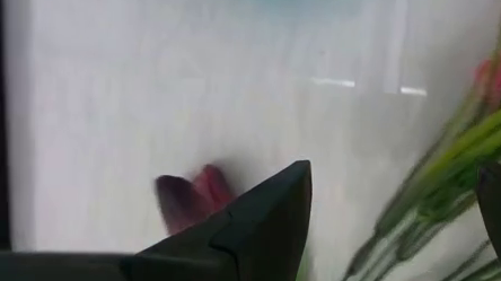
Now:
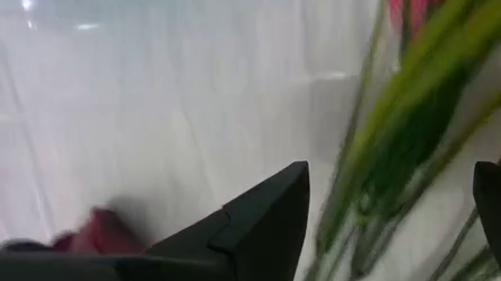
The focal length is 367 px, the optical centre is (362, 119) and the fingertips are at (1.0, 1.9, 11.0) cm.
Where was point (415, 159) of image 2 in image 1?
[467, 187]
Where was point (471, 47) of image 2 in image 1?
out of view
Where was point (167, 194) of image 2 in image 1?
[268, 163]
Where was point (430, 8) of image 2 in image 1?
out of view
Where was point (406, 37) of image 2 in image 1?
[485, 105]
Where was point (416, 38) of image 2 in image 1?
[492, 113]
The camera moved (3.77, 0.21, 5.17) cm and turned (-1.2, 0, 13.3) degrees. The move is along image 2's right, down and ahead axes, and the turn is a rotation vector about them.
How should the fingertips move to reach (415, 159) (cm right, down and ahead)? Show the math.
Match in image 1: (467, 187)
Lens distortion: small
Corrected for the turn = (467, 187) rotated by (1.2, 0, -13.3) degrees = (479, 153)
Shift in x = 479 - 415 = 64 px
Pixels from centre = 479 - 362 = 117 px
Depth = (focal length × move right - pixels from centre × move ahead) / shift = (367 × 3.77 - 117 × 5.17) / 64 = (1383.59 - 604.89) / 64 = 778.7 / 64 = 12.2 cm
Right of the camera = (x - centre x) × depth / focal length = (415 - 362) × 12.2 / 367 = 1.8 cm
Down from the camera = (y - centre y) × depth / focal length = (159 - 119) × 12.2 / 367 = 1.3 cm
Offset = (right, down, depth) - fingertips = (1.8, 1.3, 12.2) - (1.0, 1.9, 11.0) = (0.8, -0.6, 1.2) cm
Between the fingers? maybe
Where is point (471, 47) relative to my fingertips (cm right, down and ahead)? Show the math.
Match in image 1: out of view, so can't triangulate
Estimated depth ≈ 11.1 cm
Right of the camera = (x - centre x) × depth / focal length = (471 - 362) × 11.1 / 367 = 3.3 cm
Down from the camera = (y - centre y) × depth / focal length = (47 - 119) × 11.1 / 367 = -2.2 cm
Offset = (right, down, depth) - fingertips = (3.3, -2.2, 11.1) - (1.0, 1.9, 11.0) = (2.3, -4.1, 0.1) cm
Between the fingers? no
